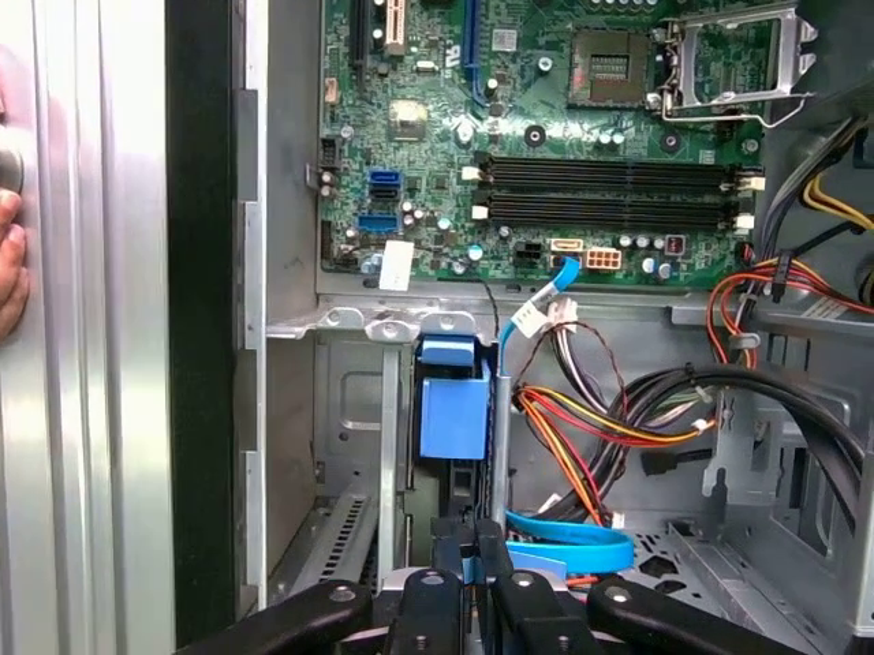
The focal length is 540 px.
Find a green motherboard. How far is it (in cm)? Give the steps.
Pixel: (496, 135)
Edge pixels: (321, 143), (759, 143)
Size in the image = 759 - 321 = 438 px
True size: about 24.3 cm
Distance = focal length * true size / size in the image = 540 * 24.3 / 438 = 30.0 cm
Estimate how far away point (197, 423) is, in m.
0.16
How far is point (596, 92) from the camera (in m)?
0.30
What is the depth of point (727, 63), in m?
0.29
